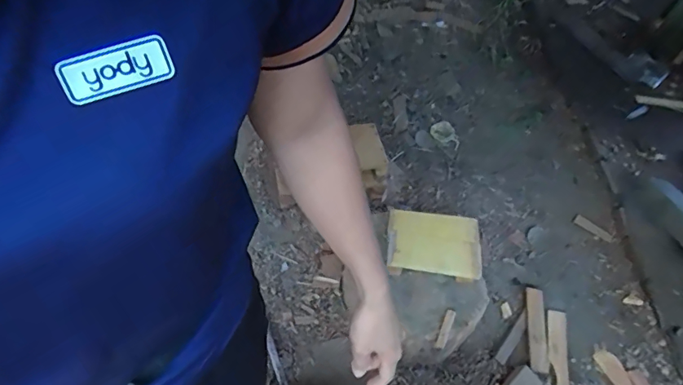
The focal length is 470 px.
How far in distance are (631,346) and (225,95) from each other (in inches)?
63.06

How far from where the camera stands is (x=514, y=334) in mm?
1434

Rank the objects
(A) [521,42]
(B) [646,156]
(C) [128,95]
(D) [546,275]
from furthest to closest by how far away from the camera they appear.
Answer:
(A) [521,42] → (B) [646,156] → (D) [546,275] → (C) [128,95]

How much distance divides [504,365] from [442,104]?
1195 millimetres

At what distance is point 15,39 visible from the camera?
15.0cm

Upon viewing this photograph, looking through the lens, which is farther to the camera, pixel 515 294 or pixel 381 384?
pixel 515 294

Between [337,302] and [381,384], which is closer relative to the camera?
[381,384]

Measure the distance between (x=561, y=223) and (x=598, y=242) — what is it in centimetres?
13.3

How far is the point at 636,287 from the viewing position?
149.8cm

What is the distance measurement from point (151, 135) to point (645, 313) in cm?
166.5

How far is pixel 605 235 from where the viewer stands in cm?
163.9

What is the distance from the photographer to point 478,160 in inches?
78.91

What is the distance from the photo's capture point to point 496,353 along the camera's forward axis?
4.611ft

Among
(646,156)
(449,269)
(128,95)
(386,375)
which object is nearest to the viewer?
(128,95)

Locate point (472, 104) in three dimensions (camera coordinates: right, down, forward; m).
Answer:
(0.590, -0.395, 2.101)

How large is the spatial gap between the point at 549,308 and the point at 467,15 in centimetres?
157.2

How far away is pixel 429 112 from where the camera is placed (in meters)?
2.00

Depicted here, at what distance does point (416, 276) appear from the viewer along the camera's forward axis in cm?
130.4

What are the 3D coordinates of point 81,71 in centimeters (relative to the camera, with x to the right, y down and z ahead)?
(-9.3, -4.3, 16.6)

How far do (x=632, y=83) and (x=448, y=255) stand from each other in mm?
1603

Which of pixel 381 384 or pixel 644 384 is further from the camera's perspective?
pixel 644 384

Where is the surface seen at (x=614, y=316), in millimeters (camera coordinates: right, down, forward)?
(854, 388, 1453)

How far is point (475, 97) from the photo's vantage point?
6.887ft
